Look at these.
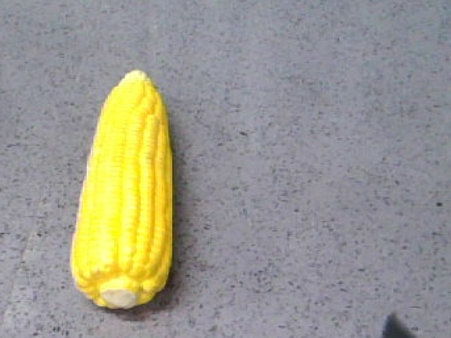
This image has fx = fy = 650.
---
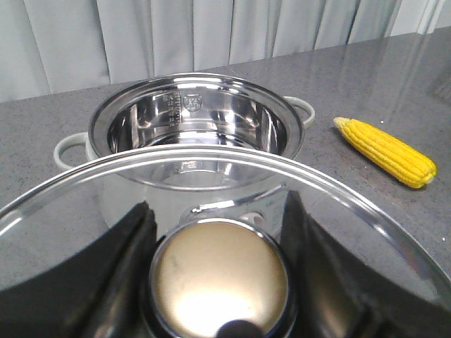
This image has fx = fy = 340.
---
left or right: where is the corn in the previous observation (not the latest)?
left

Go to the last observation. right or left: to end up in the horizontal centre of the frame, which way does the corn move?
left

